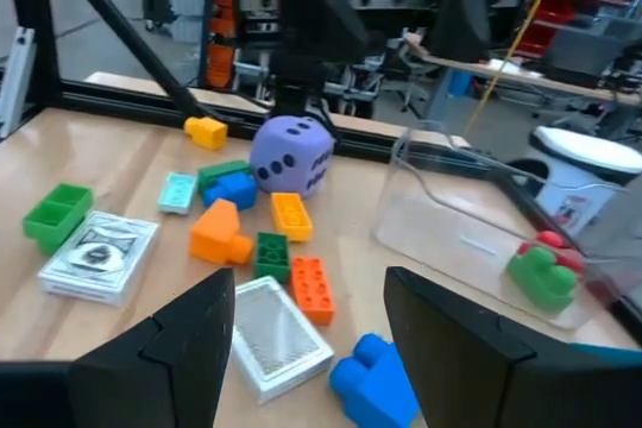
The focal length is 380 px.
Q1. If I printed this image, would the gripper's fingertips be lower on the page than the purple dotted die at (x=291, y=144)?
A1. Yes.

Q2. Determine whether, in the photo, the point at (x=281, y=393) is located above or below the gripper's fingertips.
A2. The point at (x=281, y=393) appears below the gripper's fingertips in the photo.

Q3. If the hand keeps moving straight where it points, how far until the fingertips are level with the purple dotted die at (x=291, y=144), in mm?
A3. 347 millimetres ahead.

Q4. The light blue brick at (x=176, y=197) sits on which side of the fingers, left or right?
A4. I'd say left.

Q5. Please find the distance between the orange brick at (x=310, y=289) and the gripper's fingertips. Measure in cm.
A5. Distance is 23.5 centimetres.

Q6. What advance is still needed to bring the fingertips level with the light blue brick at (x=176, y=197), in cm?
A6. Roughly 31.1 centimetres ahead of the tips.

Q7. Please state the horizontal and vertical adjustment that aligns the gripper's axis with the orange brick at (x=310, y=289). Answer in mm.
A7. To line the gripper up with the orange brick at (x=310, y=289) in its own frame, it should move 23 millimetres right and 124 millimetres down.

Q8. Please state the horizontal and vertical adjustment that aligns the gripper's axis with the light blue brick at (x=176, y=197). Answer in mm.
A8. Move the gripper 118 millimetres left and 76 millimetres down.

